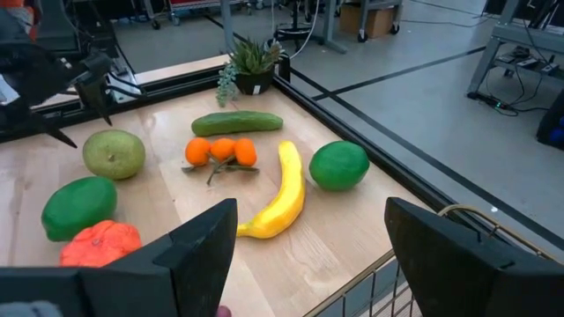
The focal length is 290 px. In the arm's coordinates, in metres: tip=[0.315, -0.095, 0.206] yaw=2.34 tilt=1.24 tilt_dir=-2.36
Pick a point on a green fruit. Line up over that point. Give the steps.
Green fruit: pixel (339, 163)
Going straight down, the gripper lands: below the image
Error right in the image ≈ 0.059 m
Error up in the image ≈ 0.217 m
Image right, in the arm's axes = (cos(yaw), sin(yaw)) = (cos(2.34), sin(2.34)) = (-0.696, 0.718)
Image up, in the arm's axes = (-sin(yaw), cos(yaw)) = (-0.718, -0.696)
Move = error right × image right + error up × image up = 0.059 × (-0.696, 0.718) + 0.217 × (-0.718, -0.696) = (-0.197, -0.109) m
Goal = tip + move = (0.315, -0.095) + (-0.197, -0.109) = (0.118, -0.204) m
Length of the move = √((-0.197)² + (-0.109)²) = 0.225 m
Lined up already (within 0.02 m)? 0.225 ≥ 0.02, so no
